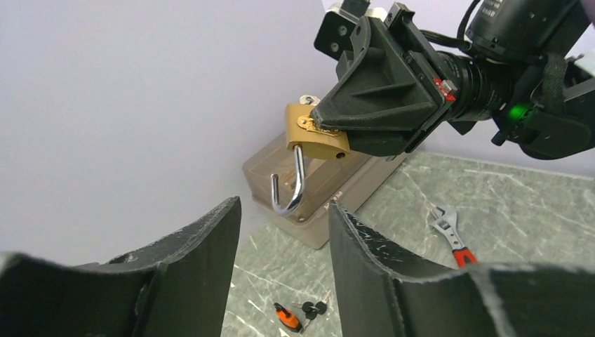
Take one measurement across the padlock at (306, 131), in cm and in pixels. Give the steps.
Real span ≈ 3.6 cm
Endpoints: (285, 131), (344, 131)
Apparent span = 344 − 285 = 59 px
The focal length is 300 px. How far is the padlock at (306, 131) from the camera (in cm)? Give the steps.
Distance = focal length × real span ÷ apparent span = 300 × 3.6 ÷ 59 = 18.3 cm
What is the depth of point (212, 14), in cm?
65.4
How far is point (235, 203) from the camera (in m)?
0.14
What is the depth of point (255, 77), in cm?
75.0
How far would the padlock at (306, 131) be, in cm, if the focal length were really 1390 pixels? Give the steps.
Distance = focal length × real span ÷ apparent span = 1390 × 3.6 ÷ 59 = 84.8 cm
